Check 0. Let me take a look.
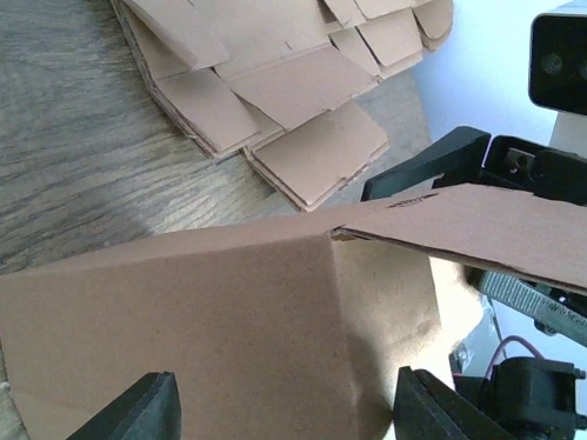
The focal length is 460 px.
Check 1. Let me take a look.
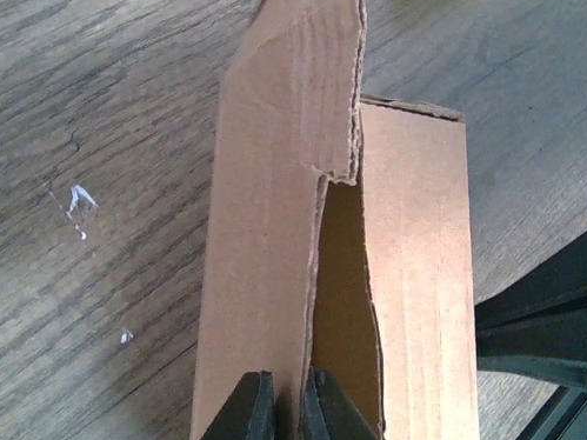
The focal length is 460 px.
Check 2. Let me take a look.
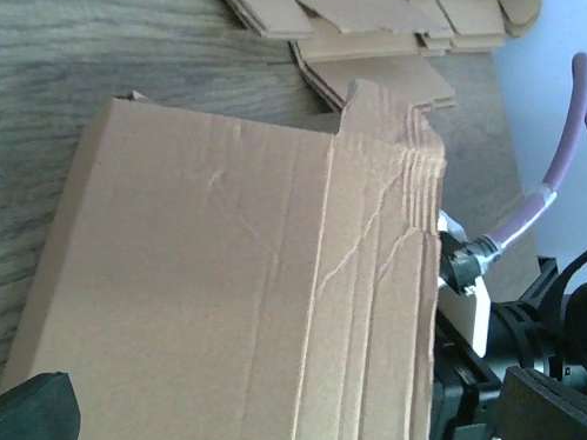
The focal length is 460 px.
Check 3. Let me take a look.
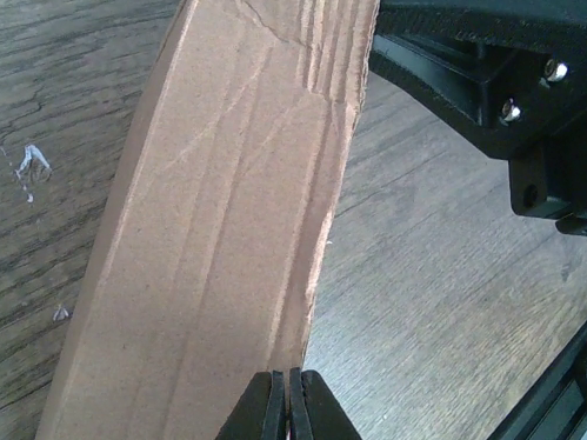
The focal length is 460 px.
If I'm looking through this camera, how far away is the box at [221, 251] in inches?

4

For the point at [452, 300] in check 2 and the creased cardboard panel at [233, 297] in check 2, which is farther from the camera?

point at [452, 300] in check 2

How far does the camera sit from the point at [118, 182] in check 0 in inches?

10

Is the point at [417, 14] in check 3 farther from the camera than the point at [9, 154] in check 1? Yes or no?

no

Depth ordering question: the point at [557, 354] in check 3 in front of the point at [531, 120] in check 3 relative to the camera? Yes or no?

no

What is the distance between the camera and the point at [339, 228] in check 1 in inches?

5

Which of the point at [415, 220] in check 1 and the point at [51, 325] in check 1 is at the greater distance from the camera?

point at [51, 325] in check 1

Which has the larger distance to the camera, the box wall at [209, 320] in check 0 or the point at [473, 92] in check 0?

point at [473, 92] in check 0

